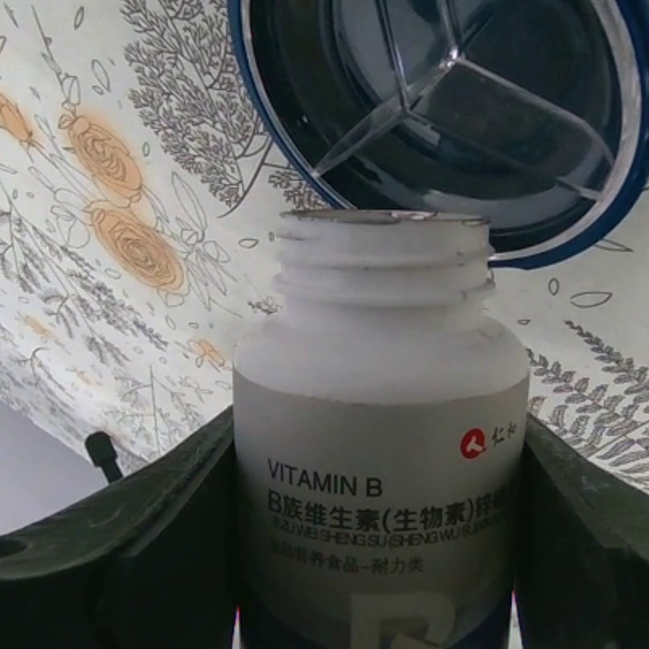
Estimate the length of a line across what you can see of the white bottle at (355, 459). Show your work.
True size ≈ 4.4 cm
Opposite edges: (238, 459), (519, 459)
Apparent size = 519 - 238 = 281 px
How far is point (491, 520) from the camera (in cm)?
10.8
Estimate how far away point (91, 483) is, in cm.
63.9
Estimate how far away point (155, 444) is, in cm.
41.6
